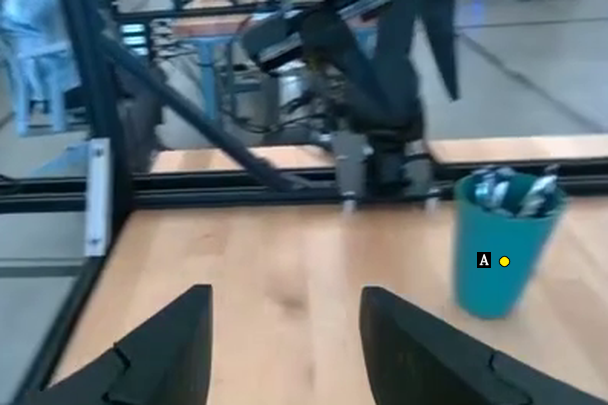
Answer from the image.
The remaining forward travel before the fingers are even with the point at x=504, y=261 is 0.295 m.
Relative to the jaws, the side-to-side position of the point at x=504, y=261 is 0.213 m right.
